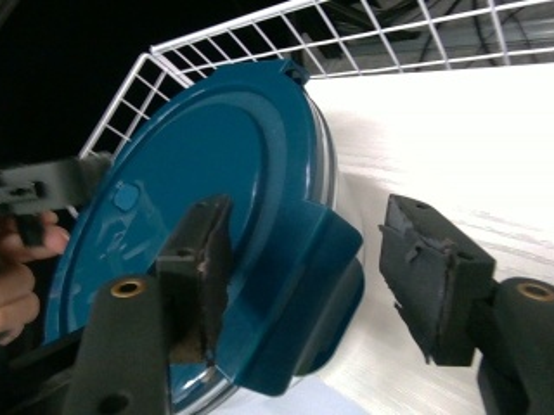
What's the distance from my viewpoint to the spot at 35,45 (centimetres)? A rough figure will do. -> Close to 94 centimetres.
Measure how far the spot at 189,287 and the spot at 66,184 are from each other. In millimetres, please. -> I get 147 millimetres.
